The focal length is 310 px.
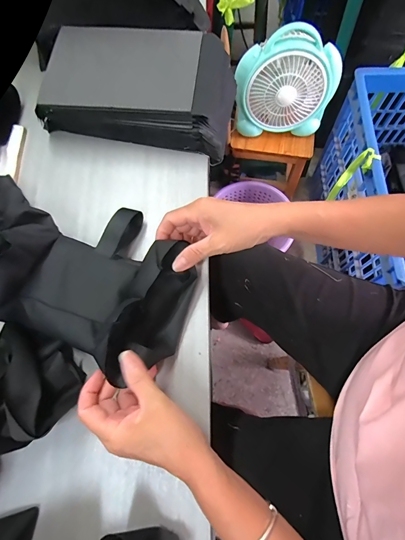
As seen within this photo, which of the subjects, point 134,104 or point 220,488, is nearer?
point 220,488

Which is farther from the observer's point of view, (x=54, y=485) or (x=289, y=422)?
(x=289, y=422)

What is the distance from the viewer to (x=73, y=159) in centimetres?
47.6

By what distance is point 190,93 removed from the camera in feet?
1.39

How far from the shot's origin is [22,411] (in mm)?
317

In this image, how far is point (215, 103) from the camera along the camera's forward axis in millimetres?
443

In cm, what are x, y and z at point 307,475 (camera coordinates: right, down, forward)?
(14.6, 28.7, 42.7)

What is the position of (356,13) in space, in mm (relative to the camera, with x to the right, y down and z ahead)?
(393, -652, 781)

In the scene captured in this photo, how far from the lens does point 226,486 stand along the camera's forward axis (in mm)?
282

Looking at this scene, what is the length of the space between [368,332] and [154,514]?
14.11 inches

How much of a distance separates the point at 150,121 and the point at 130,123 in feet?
0.10

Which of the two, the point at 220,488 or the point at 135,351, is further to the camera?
the point at 135,351

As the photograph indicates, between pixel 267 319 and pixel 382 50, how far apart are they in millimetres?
954

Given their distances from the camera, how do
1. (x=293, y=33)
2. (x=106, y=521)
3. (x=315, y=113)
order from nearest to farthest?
(x=106, y=521), (x=293, y=33), (x=315, y=113)

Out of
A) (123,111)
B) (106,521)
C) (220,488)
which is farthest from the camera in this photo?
(123,111)

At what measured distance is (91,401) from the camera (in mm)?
310

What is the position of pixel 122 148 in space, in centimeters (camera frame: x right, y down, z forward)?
(-12.4, -19.0, 47.9)

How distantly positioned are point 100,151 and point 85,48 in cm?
15.3

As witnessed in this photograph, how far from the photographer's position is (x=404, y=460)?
274 millimetres

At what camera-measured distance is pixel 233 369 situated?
1068mm

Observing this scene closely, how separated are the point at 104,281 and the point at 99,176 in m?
0.19

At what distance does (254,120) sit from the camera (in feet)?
2.60

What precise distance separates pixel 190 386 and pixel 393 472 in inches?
8.32
